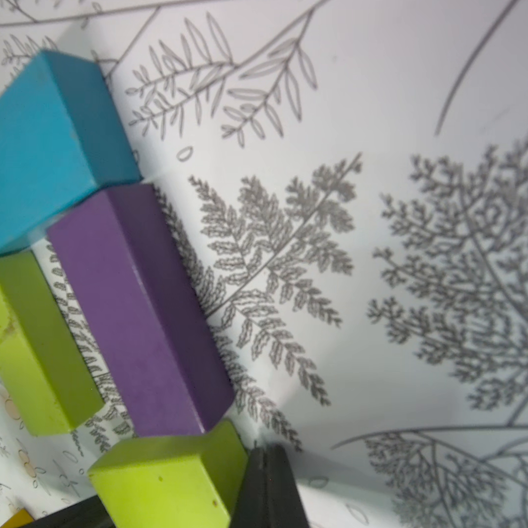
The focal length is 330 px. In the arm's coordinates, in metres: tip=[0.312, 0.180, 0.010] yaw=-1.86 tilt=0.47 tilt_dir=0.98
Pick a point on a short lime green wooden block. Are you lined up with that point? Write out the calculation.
Short lime green wooden block: pixel (167, 484)
Where the gripper would land: (267, 458)
Offset right in the image ≈ -0.025 m
Offset up in the image ≈ -0.004 m
Image right, in the arm's axes = (cos(yaw), sin(yaw)) = (cos(-1.86), sin(-1.86)) = (-0.285, -0.958)
Image up, in the arm's axes = (-sin(yaw), cos(yaw)) = (0.958, -0.285)
Move = offset right × image right + offset up × image up = -0.025 × (-0.285, -0.958) + (-0.004) × (0.958, -0.285) = (0.003, 0.025) m
Goal = tip + move = (0.312, 0.180) + (0.003, 0.025) = (0.315, 0.205) m
Length of the move = √(0.003² + 0.025²) = 0.025 m
Lined up (within 0.02 m)? 0.025 ≥ 0.02, so no
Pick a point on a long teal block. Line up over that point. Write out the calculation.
Long teal block: pixel (46, 148)
Where the gripper would land: (267, 458)
Offset right in the image ≈ -0.051 m
Offset up in the image ≈ 0.080 m
Image right, in the arm's axes = (cos(yaw), sin(yaw)) = (cos(-1.86), sin(-1.86)) = (-0.285, -0.958)
Image up, in the arm's axes = (-sin(yaw), cos(yaw)) = (0.958, -0.285)
Move = offset right × image right + offset up × image up = -0.051 × (-0.285, -0.958) + 0.080 × (0.958, -0.285) = (0.091, 0.026) m
Goal = tip + move = (0.312, 0.180) + (0.091, 0.026) = (0.403, 0.206) m
Length of the move = √(0.091² + 0.026²) = 0.095 m
Lined up before moving (within 0.02 m)? 0.095 ≥ 0.02, so no
